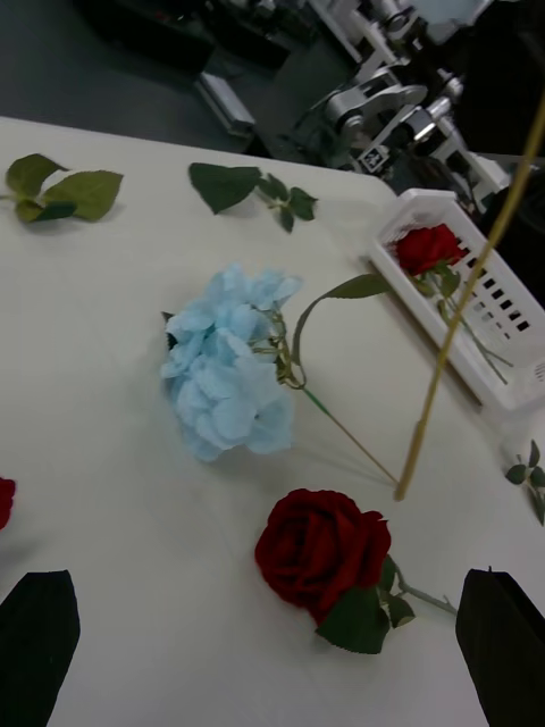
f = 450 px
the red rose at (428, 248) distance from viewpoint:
73 cm
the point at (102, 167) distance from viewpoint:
44 cm
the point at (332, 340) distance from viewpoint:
53 cm
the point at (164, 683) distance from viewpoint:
24 cm
